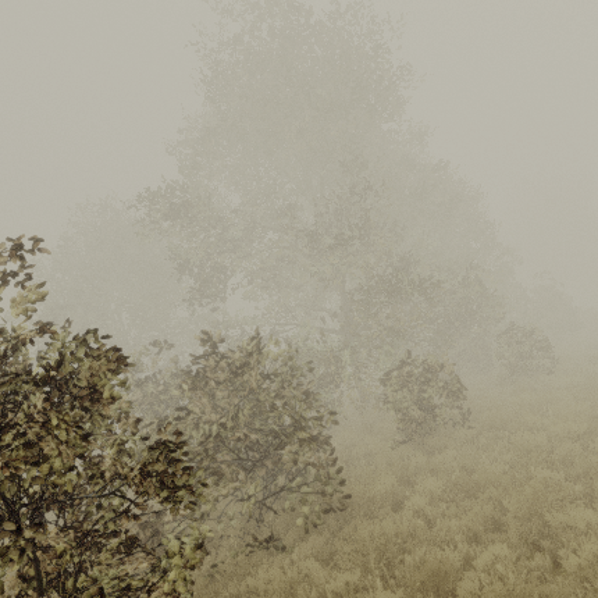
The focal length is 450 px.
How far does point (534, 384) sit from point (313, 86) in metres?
13.6

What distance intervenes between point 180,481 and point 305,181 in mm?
18089

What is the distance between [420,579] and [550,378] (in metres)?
12.5

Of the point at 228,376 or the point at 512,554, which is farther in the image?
the point at 228,376

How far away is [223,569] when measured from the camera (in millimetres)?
6653

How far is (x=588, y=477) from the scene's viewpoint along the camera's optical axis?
21.1 ft

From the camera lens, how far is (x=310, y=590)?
5.92m

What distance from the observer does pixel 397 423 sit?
11.6 metres

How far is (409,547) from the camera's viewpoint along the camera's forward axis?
6.19m

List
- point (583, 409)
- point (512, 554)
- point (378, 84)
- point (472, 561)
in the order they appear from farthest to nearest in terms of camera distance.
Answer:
point (378, 84), point (583, 409), point (472, 561), point (512, 554)

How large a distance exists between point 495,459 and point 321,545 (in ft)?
14.0

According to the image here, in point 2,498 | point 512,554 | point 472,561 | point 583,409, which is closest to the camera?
point 2,498

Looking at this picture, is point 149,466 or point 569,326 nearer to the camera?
point 149,466

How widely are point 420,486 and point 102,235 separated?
2482 cm

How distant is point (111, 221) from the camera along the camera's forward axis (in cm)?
2873

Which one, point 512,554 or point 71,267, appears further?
point 71,267

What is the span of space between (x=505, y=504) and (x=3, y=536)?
20.6ft

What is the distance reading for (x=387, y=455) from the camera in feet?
33.1

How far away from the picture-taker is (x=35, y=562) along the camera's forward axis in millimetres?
3197

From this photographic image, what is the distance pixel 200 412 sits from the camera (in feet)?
27.2

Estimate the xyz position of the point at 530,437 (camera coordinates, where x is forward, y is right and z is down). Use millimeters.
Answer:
(8624, 4666, 2769)

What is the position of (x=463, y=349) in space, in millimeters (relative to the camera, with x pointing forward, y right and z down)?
(20466, 7833, 2372)
